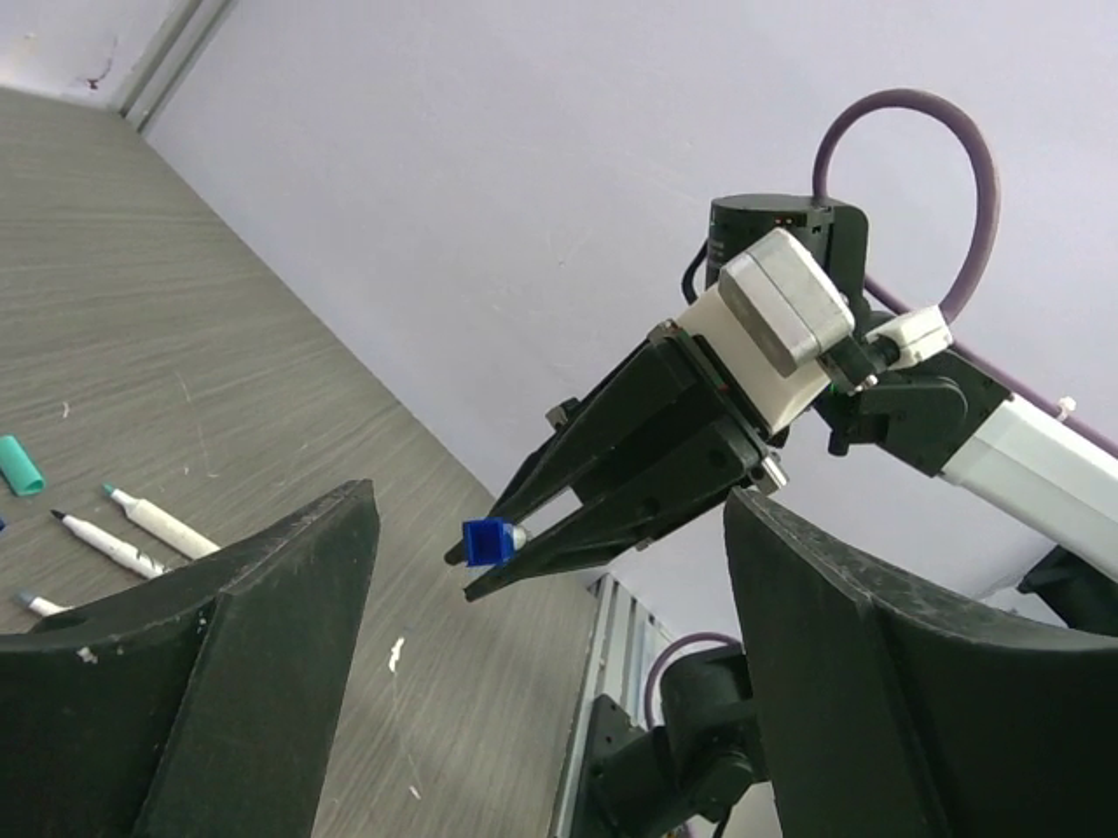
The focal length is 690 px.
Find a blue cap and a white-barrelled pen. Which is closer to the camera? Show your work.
Blue cap: at (486, 536), depth ≈ 19.6 cm
White-barrelled pen: at (95, 536), depth ≈ 34.4 cm
Compare the depths: 19.6 < 34.4
Closer to the camera: blue cap
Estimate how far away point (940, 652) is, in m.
0.066
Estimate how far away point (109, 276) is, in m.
0.502
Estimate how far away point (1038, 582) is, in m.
0.453
